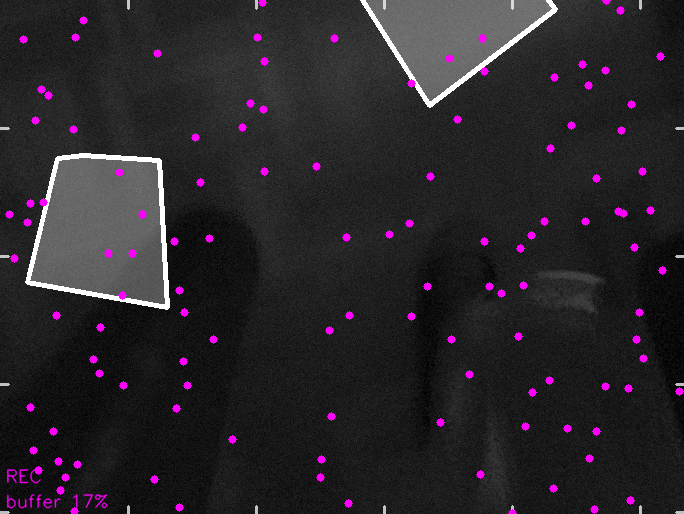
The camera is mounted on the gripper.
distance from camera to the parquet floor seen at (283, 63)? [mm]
652
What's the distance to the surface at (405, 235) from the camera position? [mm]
652
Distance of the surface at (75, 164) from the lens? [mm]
679
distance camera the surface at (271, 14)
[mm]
649
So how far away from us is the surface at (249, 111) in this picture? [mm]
659
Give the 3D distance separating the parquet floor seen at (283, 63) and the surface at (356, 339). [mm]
270
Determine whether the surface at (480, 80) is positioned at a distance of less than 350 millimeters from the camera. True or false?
False.
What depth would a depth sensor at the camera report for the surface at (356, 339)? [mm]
663
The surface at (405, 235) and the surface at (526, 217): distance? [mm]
116
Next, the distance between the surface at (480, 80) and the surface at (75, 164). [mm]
394
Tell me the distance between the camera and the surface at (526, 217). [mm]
640
